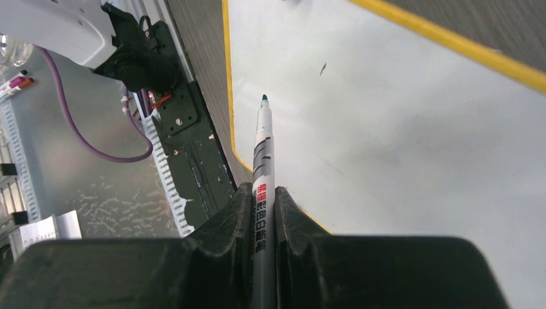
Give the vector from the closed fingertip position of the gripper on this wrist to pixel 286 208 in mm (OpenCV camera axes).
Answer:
(9, 1, -43)

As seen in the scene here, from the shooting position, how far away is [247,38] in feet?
0.82

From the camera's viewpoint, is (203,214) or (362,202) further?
(203,214)

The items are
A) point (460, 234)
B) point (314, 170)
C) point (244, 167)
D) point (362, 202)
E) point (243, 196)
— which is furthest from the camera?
point (244, 167)

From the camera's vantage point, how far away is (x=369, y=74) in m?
0.18

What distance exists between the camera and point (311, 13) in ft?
0.62

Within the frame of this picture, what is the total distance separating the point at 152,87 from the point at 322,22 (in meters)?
0.34

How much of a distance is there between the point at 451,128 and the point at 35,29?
381mm

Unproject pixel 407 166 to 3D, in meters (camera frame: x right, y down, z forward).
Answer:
(0.099, 0.006, 0.199)

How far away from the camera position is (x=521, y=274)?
0.580 ft

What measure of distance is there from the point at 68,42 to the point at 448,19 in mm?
446

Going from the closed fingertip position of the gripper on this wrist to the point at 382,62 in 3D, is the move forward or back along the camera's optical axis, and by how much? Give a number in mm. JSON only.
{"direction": "forward", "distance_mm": 24}

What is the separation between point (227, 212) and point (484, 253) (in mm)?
188

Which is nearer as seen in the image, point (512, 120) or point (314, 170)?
point (512, 120)

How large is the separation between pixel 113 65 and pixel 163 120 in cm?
13.6

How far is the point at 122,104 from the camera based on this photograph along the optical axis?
52.7cm

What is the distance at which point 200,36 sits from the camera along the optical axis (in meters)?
0.47

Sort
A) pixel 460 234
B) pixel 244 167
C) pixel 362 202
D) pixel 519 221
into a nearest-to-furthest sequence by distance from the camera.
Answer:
pixel 519 221 → pixel 460 234 → pixel 362 202 → pixel 244 167

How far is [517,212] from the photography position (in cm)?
15.9

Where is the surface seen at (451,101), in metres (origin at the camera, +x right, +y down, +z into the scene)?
(0.103, -0.032, 0.156)

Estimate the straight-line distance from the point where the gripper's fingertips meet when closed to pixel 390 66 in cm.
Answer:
10.9

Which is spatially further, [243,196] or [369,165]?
[369,165]

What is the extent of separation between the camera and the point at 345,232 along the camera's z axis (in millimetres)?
305

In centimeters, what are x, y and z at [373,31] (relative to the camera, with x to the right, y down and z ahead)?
(6.2, -7.6, 16.7)

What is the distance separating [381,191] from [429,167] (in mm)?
52

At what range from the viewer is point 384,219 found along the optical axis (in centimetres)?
24.7

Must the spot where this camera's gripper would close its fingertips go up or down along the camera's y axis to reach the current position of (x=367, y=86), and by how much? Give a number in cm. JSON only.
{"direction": "up", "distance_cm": 6.7}
